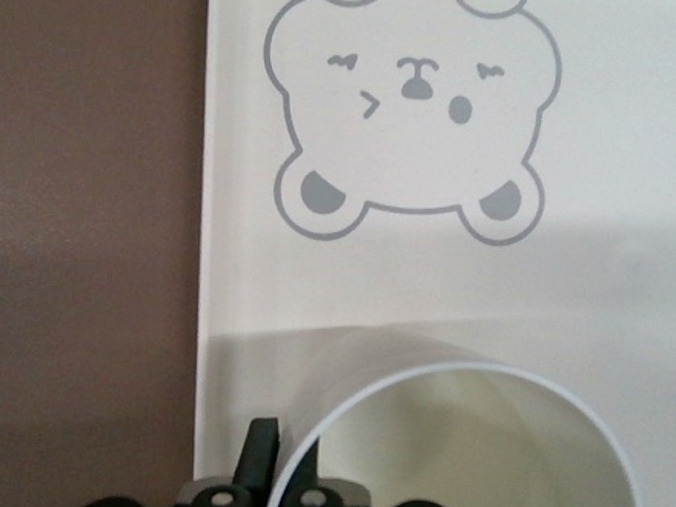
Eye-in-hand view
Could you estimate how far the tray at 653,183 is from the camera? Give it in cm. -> Its depth is about 21.8 centimetres.
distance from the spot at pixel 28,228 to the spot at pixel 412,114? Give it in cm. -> My estimate is 13.2 centimetres.
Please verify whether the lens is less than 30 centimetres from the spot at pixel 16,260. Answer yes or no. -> yes
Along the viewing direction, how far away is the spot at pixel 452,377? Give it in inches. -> 7.8 inches, roughly.
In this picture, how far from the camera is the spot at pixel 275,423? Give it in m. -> I'd say 0.161 metres.
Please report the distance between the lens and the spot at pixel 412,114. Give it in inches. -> The camera is 8.0 inches from the spot at pixel 412,114.
